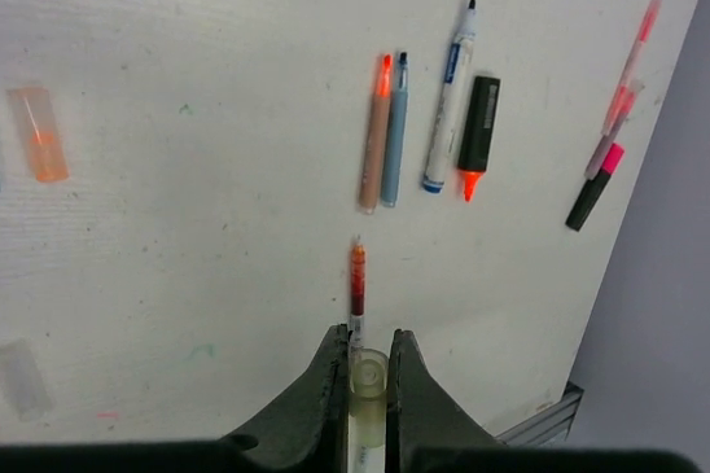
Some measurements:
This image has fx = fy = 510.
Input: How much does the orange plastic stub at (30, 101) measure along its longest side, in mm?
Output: 40 millimeters
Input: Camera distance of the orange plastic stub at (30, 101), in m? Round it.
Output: 0.21 meters
